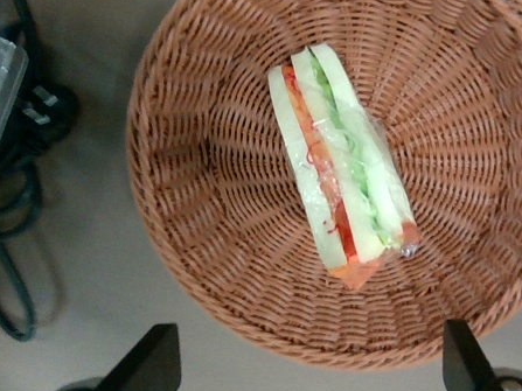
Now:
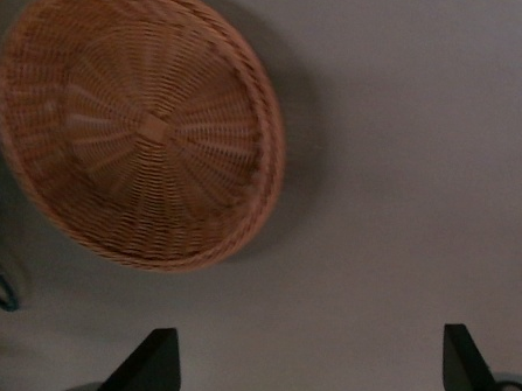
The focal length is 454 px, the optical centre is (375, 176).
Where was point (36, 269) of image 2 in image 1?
[80, 289]
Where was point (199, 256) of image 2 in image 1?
[371, 357]
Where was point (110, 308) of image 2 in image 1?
hidden
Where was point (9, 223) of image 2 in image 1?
[66, 219]
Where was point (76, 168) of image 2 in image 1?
[212, 178]
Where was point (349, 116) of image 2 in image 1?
out of view
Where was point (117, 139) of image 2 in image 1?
hidden
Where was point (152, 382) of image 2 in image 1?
on the gripper
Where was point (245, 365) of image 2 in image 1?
out of view
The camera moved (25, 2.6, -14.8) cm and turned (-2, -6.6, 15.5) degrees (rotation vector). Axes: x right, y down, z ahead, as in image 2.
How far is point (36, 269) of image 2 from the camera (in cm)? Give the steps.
Match in image 1: (80, 289)
Lens distortion: small
Corrected for the turn = (80, 289) rotated by (2, 6.6, -15.5) degrees = (186, 329)
Parallax in x = 186 − 36 = 150 px
Pixels from centre = 186 − 375 = -189 px
Depth = (focal length × move right − pixels from centre × move ahead) / parallax = (454 × 25 − (-189) × (-14.8)) / 150 = (11350 − 2797.2) / 150 = 8552.8 / 150 = 57.0 cm
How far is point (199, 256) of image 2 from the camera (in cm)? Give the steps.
Match in image 1: (371, 357)
Lens distortion: small
Corrected for the turn = (371, 357) rotated by (2, 6.6, -15.5) degrees = (469, 329)
Parallax in x = 469 − 199 = 270 px
Pixels from centre = 469 − 375 = 94 px
Depth = (focal length × move right − pixels from centre × move ahead) / parallax = (454 × 25 − 94 × (-14.8)) / 270 = (11350 − (-1391.2)) / 270 = 12741.2 / 270 = 47.2 cm
